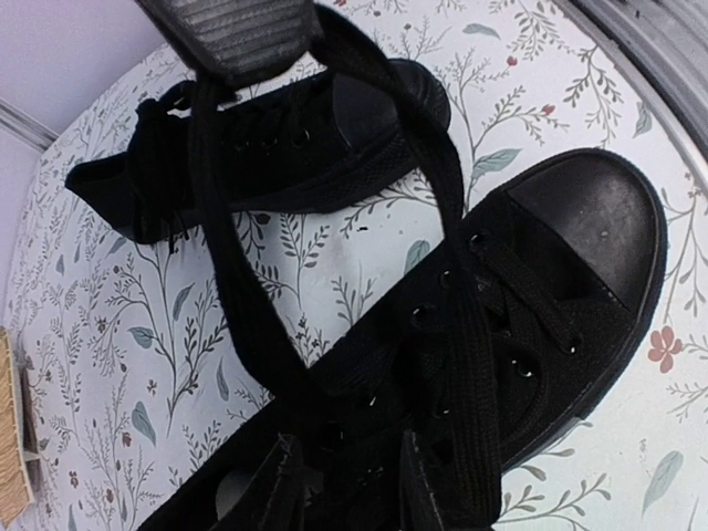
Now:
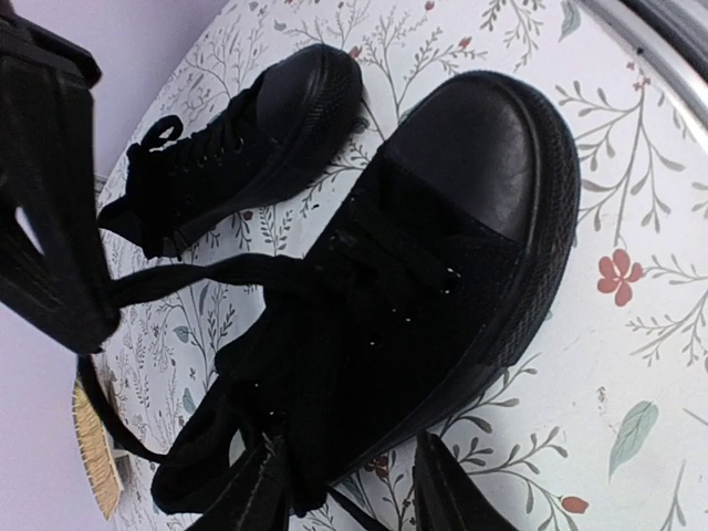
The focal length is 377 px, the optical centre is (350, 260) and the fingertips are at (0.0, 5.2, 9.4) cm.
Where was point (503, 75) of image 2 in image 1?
[629, 162]
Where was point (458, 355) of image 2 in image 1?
[563, 408]
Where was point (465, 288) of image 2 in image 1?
[584, 347]
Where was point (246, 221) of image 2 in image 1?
[258, 225]
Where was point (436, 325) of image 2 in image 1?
[552, 380]
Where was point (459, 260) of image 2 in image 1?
[587, 321]
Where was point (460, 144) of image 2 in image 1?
[599, 214]
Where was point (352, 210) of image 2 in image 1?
[480, 252]
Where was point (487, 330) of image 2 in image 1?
[592, 387]
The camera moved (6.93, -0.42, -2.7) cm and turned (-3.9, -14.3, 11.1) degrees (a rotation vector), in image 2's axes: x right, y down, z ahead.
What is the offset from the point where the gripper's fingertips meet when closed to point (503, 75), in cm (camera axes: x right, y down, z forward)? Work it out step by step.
Match in image 1: (629, 162)
Lens distortion: too large to triangulate
Depth by eye ≈ 10.8 cm
Right of the camera ≈ 5.1 cm
Down from the camera ≈ -6.1 cm
From the fingertips = (right, down, depth) - fingertips = (5.1, -6.1, 10.8) - (0.0, 5.2, 9.4) = (5.1, -11.3, 1.4) cm
Would the fingertips close on that exact spot? no
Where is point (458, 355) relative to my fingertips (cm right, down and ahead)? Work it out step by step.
Match in image 1: (563, 408)
Lens distortion: too large to triangulate
Depth by eye ≈ 11.4 cm
Right of the camera ≈ 3.4 cm
Down from the camera ≈ 3.0 cm
From the fingertips = (right, down, depth) - fingertips = (3.4, 3.0, 11.4) - (0.0, 5.2, 9.4) = (3.4, -2.2, 2.0) cm
Would the fingertips close on that exact spot? no
